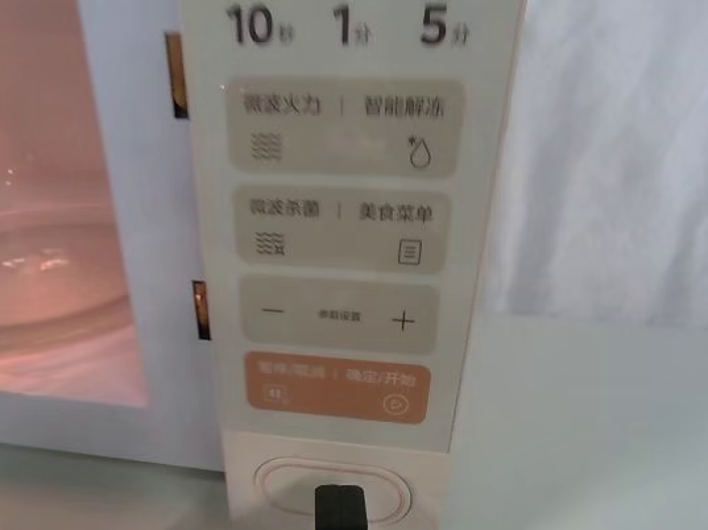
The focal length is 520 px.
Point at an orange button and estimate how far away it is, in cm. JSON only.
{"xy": [336, 386], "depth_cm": 16.5}
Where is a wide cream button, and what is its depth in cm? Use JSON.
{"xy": [295, 487], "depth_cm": 18.9}
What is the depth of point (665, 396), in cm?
30.8
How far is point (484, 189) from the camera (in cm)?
12.9
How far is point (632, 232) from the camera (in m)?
0.42
